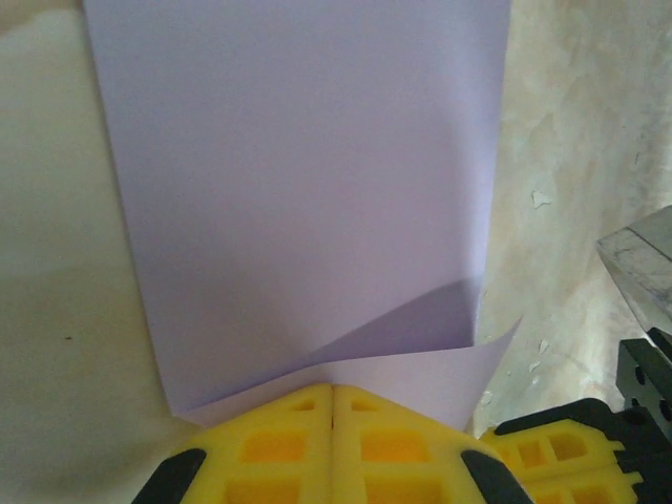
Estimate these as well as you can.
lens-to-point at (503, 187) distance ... 14 centimetres
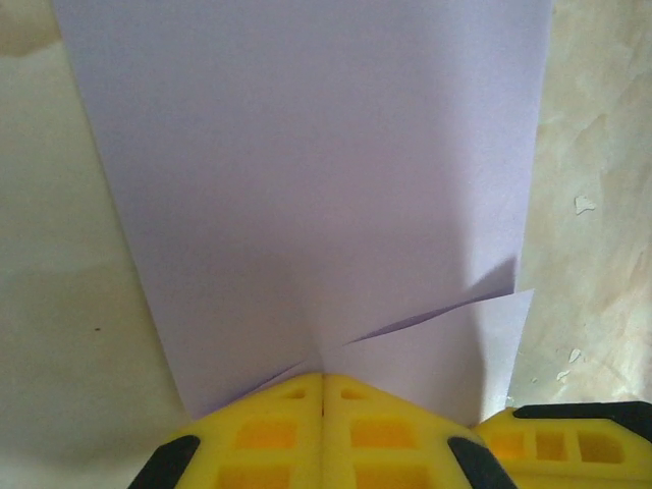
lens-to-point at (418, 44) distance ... 8 centimetres
